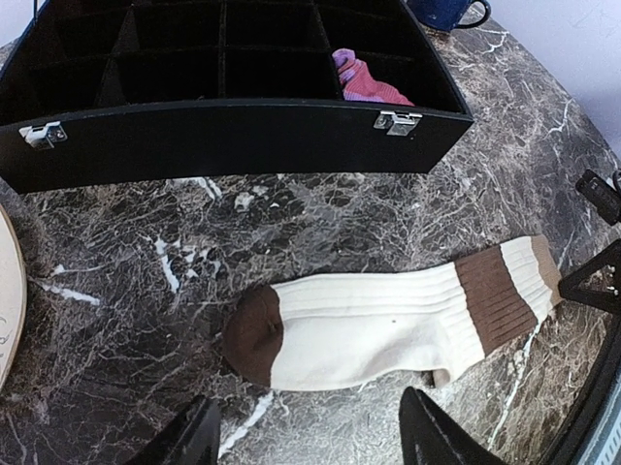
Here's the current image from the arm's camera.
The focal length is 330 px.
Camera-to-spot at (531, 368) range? Approx. 23 centimetres
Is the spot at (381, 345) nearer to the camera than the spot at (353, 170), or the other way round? The spot at (381, 345)
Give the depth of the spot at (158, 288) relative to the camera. Approx. 20 centimetres
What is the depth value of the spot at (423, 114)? Approx. 20 centimetres
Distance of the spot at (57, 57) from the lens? Approx. 23 centimetres
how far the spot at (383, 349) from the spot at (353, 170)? Approx. 14 centimetres
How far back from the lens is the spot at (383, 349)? Approx. 21 centimetres
